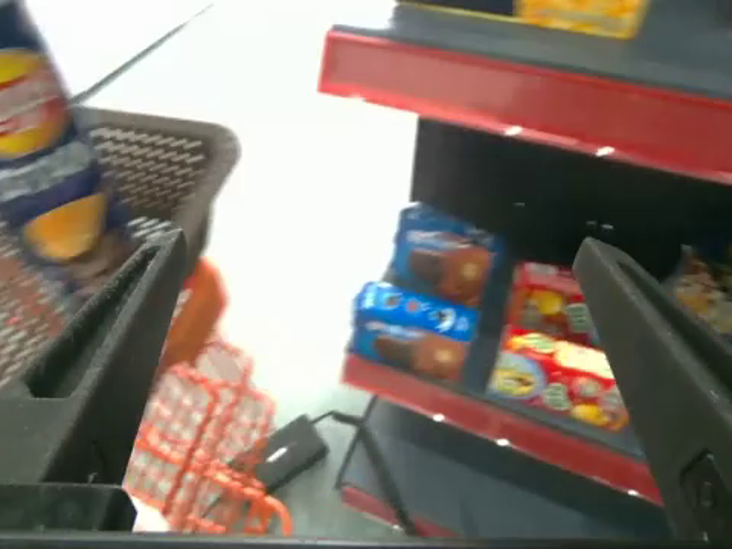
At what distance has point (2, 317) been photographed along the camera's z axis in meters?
0.336

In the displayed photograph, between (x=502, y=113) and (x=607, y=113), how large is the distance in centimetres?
6.3

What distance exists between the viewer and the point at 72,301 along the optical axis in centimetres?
29.4

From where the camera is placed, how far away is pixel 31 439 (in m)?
0.070

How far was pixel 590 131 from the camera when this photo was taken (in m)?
0.323

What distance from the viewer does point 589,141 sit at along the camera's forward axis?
1.064ft

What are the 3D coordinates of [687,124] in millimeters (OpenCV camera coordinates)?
(188, -88, 302)

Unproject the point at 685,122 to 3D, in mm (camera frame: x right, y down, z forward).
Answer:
(187, -89, 301)

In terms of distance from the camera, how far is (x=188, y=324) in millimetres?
348

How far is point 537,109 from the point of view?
1.073ft

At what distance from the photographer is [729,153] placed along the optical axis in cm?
30.1

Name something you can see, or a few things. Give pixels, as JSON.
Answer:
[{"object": "cart", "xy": [159, 159]}]
